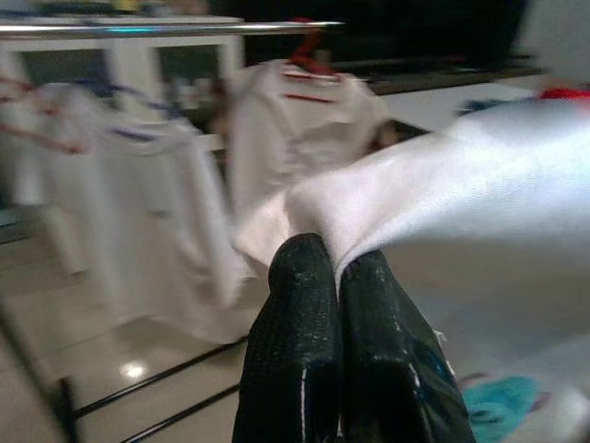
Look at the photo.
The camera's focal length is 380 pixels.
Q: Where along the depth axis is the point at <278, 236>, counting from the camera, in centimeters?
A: 10.8 centimeters
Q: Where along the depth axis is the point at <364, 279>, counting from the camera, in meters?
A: 0.072 meters
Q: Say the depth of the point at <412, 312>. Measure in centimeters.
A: 6.7 centimeters
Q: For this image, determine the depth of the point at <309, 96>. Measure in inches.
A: 31.7 inches
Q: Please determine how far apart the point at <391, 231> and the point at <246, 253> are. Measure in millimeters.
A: 65 millimeters
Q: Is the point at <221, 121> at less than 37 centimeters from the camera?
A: no
